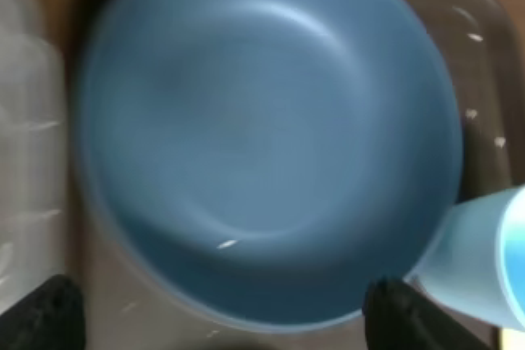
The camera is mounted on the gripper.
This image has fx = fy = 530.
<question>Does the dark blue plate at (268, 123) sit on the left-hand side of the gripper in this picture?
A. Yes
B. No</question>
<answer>B. No</answer>
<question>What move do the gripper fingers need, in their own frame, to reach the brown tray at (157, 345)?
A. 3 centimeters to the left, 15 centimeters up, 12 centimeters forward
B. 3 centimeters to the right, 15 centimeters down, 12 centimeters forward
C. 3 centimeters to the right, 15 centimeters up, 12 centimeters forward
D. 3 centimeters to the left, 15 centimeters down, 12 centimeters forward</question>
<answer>D. 3 centimeters to the left, 15 centimeters down, 12 centimeters forward</answer>
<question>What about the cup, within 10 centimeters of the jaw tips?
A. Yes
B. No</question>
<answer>B. No</answer>
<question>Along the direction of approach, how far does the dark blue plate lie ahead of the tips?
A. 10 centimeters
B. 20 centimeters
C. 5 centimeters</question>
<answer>B. 20 centimeters</answer>
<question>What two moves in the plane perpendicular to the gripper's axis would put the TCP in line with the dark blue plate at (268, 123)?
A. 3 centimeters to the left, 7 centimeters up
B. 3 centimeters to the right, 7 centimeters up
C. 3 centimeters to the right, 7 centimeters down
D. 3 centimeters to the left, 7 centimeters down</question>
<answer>C. 3 centimeters to the right, 7 centimeters down</answer>
